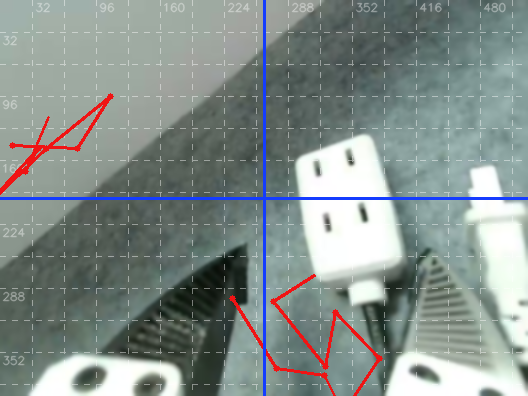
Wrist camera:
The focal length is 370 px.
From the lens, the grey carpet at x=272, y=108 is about 7.2 in away.
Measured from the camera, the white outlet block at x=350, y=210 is 4.5 in away.
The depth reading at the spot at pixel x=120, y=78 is 7.8 in.
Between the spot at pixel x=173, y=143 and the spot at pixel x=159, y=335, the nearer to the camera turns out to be the spot at pixel x=159, y=335.
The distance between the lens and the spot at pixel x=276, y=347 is 4.9 in.
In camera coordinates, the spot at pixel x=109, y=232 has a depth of 7.6 in.
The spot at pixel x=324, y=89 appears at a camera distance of 6.8 in.
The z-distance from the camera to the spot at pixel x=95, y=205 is 8.3 in.
